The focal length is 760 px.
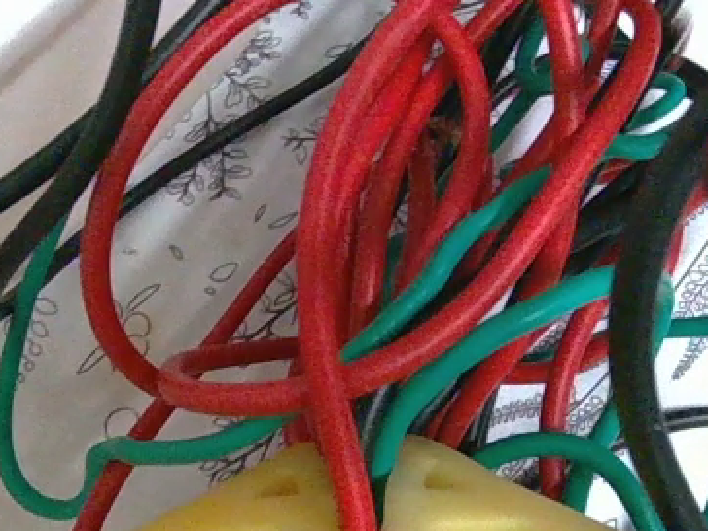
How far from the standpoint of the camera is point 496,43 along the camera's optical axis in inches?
4.28

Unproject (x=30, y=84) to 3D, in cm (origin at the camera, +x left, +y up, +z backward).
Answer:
(4.1, 2.3, -9.3)

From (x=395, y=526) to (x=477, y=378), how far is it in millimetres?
28

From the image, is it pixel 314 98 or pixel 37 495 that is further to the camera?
pixel 314 98

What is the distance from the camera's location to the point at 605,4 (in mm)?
96

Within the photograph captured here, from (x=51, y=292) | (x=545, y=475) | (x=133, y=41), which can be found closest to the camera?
(x=133, y=41)

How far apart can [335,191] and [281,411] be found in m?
0.02

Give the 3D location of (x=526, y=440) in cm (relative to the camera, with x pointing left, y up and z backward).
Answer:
(-2.3, -2.3, -10.4)

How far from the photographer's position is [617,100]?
0.09 m

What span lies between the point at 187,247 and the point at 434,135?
59 mm

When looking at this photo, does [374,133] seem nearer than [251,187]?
Yes

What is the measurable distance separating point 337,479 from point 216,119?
9.2 centimetres

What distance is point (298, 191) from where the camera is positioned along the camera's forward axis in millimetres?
140

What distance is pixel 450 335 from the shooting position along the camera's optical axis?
75 millimetres

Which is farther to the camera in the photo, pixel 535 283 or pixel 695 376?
pixel 695 376

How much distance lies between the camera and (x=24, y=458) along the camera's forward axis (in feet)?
0.42

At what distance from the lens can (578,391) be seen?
128mm

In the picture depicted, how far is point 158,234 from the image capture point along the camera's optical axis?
138 millimetres

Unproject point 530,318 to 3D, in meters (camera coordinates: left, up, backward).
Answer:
(-0.019, -0.006, -0.082)

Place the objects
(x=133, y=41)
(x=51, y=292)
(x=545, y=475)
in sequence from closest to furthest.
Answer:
(x=133, y=41)
(x=545, y=475)
(x=51, y=292)

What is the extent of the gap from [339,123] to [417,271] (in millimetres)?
21

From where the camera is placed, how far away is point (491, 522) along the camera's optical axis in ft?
0.24

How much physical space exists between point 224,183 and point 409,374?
7.6 centimetres
